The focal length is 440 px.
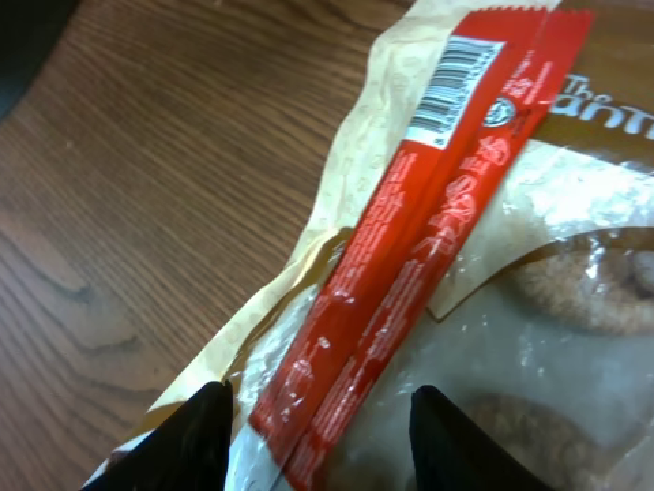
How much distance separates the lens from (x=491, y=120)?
4.11 inches

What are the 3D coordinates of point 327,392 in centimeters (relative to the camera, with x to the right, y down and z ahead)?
(0.0, 3.5, 10.5)

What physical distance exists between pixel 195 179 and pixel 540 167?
0.13m

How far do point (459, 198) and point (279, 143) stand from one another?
0.286 feet

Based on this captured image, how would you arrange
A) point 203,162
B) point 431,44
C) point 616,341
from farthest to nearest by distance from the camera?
1. point 203,162
2. point 431,44
3. point 616,341

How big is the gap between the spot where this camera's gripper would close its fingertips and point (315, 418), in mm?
12

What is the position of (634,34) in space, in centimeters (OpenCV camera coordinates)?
(8.3, -5.7, 11.9)

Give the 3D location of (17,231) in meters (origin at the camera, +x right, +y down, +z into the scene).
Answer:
(-0.160, -0.007, 0.225)

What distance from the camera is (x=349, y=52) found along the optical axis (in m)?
0.17

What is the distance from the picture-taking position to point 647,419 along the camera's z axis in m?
0.10

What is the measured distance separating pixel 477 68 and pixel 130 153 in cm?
15.9

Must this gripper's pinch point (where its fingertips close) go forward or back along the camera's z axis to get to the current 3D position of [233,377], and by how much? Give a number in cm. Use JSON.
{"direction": "forward", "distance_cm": 3.1}

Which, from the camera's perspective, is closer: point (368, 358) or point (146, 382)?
point (368, 358)

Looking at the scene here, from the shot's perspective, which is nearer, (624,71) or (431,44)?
(624,71)

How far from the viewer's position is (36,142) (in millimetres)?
235

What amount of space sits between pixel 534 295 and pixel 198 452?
0.258ft

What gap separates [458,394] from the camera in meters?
0.11

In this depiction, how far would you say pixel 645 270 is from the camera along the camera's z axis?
0.303 feet

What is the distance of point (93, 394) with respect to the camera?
181 mm

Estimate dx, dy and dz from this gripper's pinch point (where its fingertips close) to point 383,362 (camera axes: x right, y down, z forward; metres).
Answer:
(0.014, -0.007, 0.010)

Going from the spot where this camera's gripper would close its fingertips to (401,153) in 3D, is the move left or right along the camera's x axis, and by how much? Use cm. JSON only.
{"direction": "right", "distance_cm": 2.0}

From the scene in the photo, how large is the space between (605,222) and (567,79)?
0.128ft

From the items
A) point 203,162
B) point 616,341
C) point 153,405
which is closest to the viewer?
point 616,341

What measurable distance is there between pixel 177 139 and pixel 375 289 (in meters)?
0.13

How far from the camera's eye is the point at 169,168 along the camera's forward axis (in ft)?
0.63

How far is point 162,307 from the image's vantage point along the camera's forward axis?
176 millimetres

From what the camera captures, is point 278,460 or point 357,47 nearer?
point 278,460
